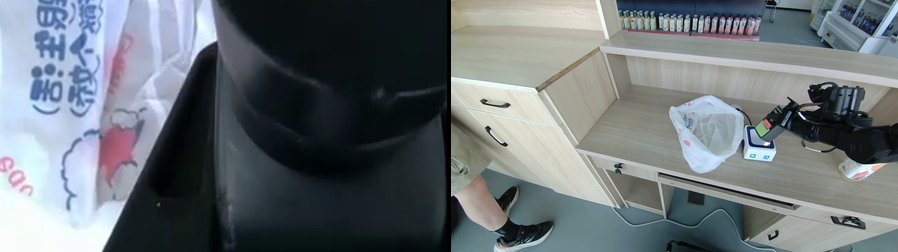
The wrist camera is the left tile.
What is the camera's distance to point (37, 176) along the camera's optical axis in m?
0.37

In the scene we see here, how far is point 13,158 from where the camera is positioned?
1.194ft

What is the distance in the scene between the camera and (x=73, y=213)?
1.201 ft

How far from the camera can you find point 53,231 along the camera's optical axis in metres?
0.34

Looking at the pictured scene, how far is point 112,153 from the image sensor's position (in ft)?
1.25

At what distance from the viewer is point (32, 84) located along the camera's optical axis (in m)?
0.38

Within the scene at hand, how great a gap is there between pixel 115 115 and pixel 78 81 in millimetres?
41

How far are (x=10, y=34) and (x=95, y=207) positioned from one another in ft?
0.50

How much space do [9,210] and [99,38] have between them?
0.470ft

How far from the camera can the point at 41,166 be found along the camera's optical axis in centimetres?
37.2

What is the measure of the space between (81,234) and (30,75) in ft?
0.43

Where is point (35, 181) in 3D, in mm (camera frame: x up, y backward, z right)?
(-42, -367, -143)

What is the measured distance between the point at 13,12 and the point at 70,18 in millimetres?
43

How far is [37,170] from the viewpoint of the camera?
370mm

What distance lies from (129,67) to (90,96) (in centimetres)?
4.0

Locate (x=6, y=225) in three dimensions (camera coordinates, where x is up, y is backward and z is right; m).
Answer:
(-0.066, -0.326, -0.145)

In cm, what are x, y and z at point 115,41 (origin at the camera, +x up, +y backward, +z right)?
(7.1, -38.6, -9.1)

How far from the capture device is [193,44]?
1.160 ft
